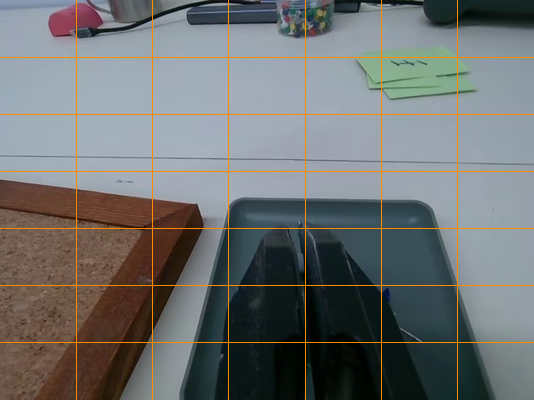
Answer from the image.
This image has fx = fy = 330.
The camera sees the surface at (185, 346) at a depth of 124 mm.
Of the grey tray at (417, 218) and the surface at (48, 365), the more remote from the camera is the grey tray at (417, 218).
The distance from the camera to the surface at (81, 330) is 116 mm.
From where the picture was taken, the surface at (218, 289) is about 132 mm away.
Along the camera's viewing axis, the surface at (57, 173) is 211 mm out.
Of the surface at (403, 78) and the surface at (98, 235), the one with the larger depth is the surface at (403, 78).
